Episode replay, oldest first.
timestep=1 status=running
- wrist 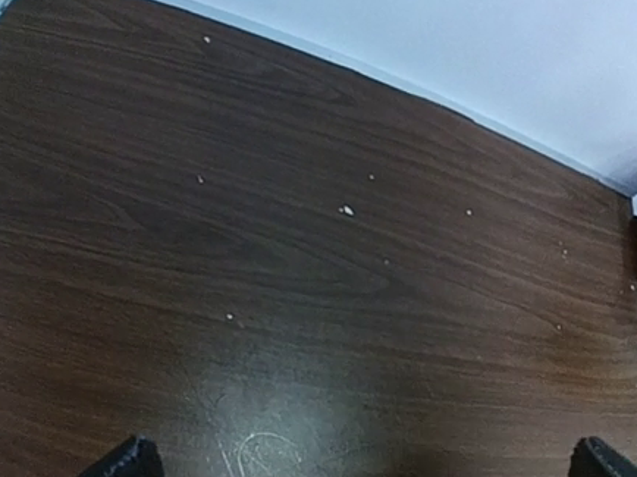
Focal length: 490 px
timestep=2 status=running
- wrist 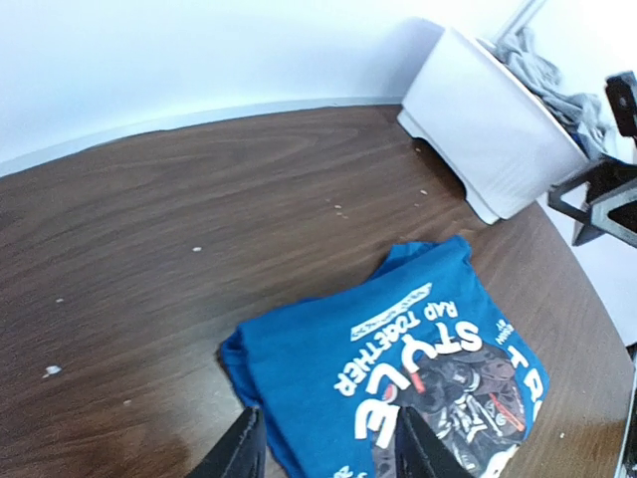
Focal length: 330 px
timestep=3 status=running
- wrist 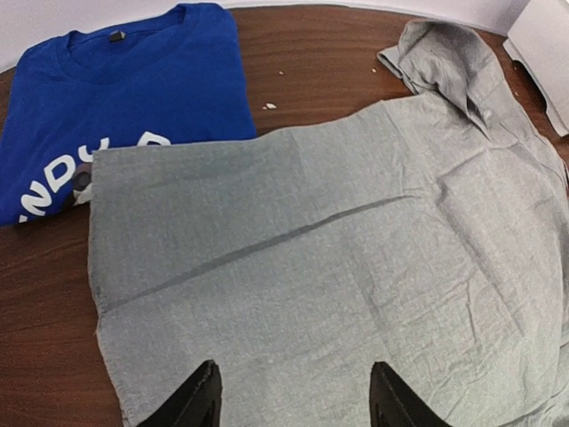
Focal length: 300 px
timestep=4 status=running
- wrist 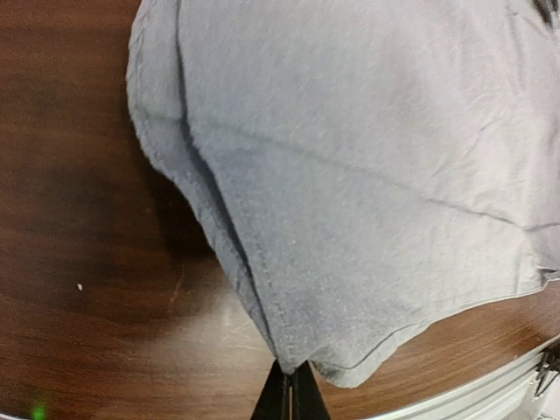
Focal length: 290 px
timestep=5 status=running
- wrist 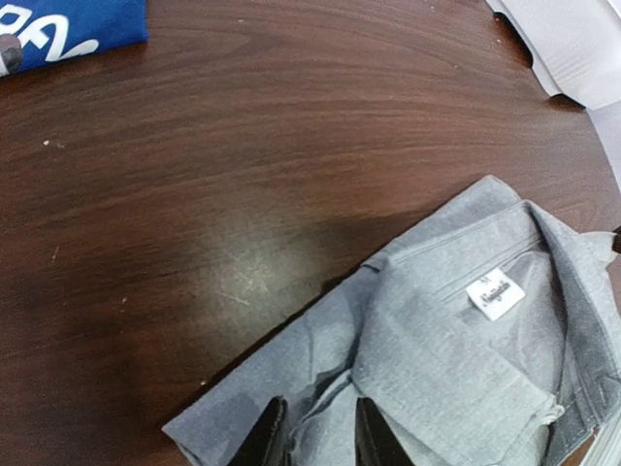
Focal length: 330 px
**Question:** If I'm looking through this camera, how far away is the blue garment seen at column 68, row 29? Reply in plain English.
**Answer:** About 11.2 centimeters.

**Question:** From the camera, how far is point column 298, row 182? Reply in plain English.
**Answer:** Maybe 16.9 centimeters.

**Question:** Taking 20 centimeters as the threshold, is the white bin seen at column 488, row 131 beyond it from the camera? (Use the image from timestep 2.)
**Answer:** yes

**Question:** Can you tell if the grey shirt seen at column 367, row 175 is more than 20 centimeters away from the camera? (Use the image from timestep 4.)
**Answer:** no

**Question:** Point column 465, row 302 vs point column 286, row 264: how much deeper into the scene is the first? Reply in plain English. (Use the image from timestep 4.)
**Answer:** Looks like 6.7 centimeters.

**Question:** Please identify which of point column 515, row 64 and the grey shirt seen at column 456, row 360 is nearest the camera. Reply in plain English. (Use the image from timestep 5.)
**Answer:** The grey shirt seen at column 456, row 360, it seems.

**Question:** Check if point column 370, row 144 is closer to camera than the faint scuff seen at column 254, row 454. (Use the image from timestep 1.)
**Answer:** no

